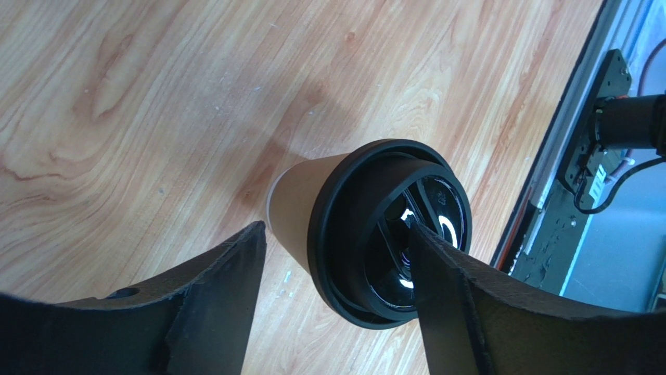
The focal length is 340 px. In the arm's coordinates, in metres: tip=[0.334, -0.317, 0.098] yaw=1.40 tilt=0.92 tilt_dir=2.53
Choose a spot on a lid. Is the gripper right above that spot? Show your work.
Lid: at (391, 250)
Spot straight below the gripper: (336, 233)
Offset right in the image ≈ 0.015 m
Offset up in the image ≈ -0.006 m
Image right, in the arm's axes = (cos(yaw), sin(yaw)) = (cos(1.40), sin(1.40)) = (0.170, 0.985)
Image up, in the arm's axes = (-sin(yaw), cos(yaw)) = (-0.985, 0.170)
Move = offset right × image right + offset up × image up = 0.015 × (0.170, 0.985) + (-0.006) × (-0.985, 0.170) = (0.008, 0.014) m
Target = tip + move = (0.334, -0.317) + (0.008, 0.014) = (0.342, -0.303) m
Distance to move = √(0.008² + 0.014²) = 0.016 m
Lined up (within 0.02 m)? 0.016 < 0.02, so yes
